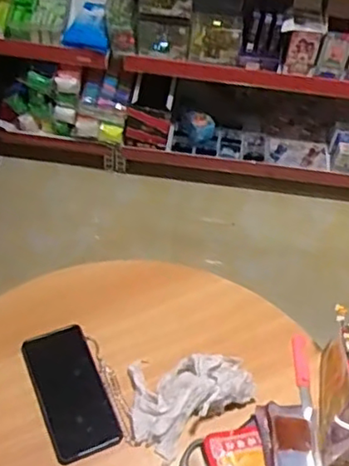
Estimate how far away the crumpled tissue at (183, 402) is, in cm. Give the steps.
Endpoints: (132, 401), (253, 400)
True span ≈ 14.4 cm
Apparent span = √((253 − 132)² + (401 − 400)²) = 121 px
Focal length ≈ 620 px
Distance = focal length × true span ÷ apparent span = 620 × 14.4 ÷ 121 = 73.8 cm
